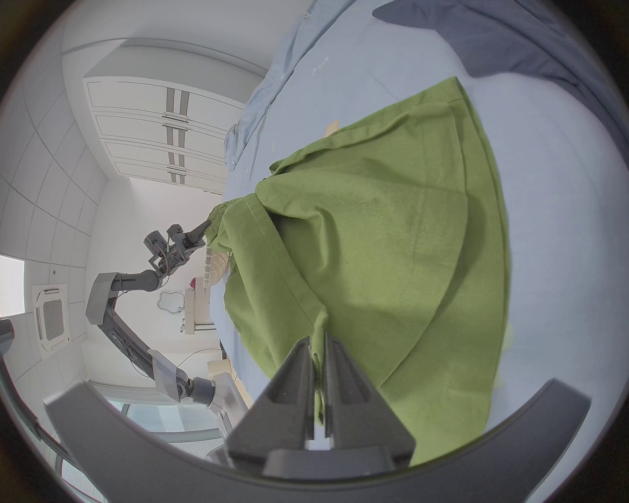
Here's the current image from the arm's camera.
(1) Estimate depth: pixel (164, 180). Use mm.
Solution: around 1678 millimetres
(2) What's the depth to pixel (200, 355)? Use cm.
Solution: around 262.7 centimetres
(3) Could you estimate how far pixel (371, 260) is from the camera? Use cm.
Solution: around 10.2 centimetres
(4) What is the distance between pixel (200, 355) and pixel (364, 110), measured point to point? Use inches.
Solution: around 158.2 inches
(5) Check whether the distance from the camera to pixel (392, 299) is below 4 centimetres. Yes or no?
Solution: no
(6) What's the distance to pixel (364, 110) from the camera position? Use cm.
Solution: around 13.7 centimetres
